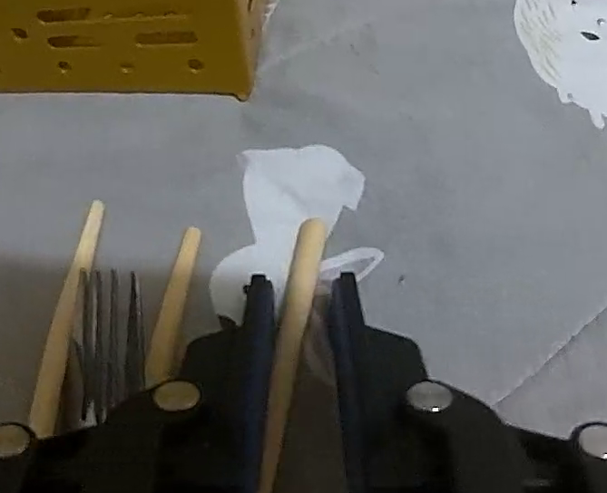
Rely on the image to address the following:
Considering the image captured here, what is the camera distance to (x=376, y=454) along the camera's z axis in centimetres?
7.5

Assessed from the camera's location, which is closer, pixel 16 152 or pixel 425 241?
pixel 425 241

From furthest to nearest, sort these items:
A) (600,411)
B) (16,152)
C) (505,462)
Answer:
1. (16,152)
2. (600,411)
3. (505,462)

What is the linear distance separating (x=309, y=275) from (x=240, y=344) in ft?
0.13

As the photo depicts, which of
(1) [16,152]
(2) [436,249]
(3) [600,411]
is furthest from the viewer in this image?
(1) [16,152]

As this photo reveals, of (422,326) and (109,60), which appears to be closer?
(422,326)

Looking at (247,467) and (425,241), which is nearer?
(247,467)

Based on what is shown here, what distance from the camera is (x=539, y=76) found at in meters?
0.16

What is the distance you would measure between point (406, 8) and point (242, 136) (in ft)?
0.26

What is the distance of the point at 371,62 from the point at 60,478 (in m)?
0.15

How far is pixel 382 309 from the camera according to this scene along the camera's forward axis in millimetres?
130

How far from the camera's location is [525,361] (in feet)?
0.40

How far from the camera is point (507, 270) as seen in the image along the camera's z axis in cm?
13.3

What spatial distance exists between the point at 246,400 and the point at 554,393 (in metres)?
0.07

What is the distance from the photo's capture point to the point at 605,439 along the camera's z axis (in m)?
0.07

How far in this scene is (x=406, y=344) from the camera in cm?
9.7

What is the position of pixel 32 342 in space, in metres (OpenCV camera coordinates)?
(-0.067, 0.026, 0.127)

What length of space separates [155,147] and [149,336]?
59 millimetres

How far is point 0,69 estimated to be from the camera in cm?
16.4

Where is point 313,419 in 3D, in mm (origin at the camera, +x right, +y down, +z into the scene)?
(2, 38, 118)

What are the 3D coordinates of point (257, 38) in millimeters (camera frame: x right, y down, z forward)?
(-15, -66, 168)

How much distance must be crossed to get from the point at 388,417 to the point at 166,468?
0.108ft

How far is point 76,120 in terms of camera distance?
16.4cm
